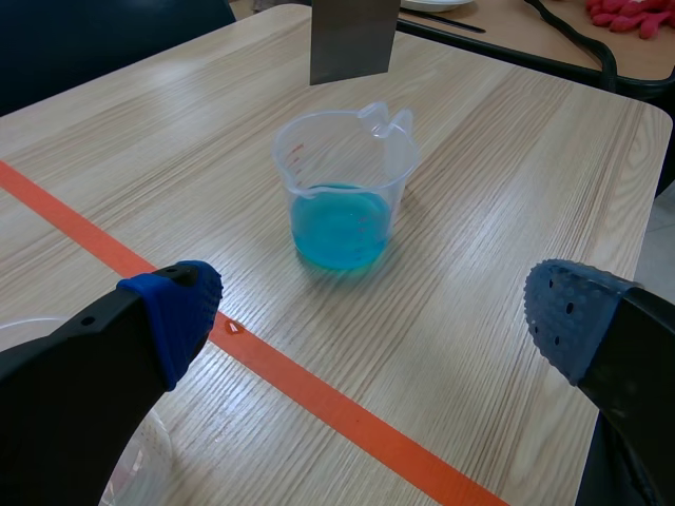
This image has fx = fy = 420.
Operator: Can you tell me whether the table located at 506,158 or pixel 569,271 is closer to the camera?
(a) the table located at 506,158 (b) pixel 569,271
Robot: b
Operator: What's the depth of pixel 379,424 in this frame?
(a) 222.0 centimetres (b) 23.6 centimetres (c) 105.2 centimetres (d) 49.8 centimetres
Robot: b
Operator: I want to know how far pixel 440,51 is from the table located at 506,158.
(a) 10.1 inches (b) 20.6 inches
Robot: a
